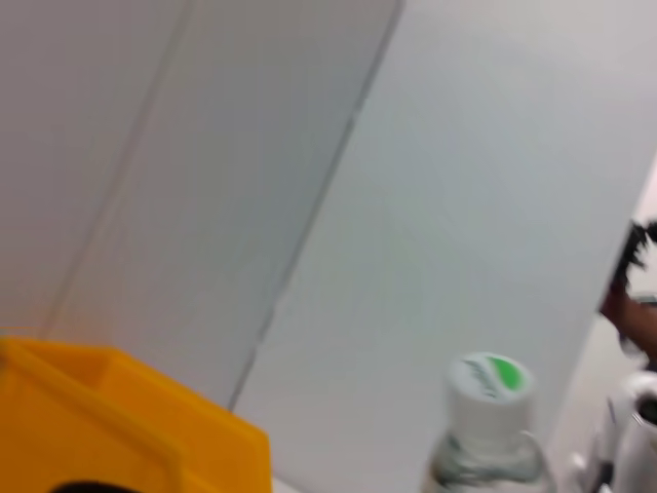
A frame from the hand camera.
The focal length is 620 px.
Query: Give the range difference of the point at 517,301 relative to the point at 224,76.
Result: ~0.221 metres.
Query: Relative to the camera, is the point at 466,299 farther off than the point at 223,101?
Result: Yes.
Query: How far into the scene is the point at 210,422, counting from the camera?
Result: ~0.557 metres.
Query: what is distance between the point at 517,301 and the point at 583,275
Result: ~0.089 metres.
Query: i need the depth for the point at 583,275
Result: ~0.821 metres.
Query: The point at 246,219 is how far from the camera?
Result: ~0.754 metres.
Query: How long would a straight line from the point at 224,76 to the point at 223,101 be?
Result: ~0.025 metres.
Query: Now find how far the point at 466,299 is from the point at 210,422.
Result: ~0.426 metres.
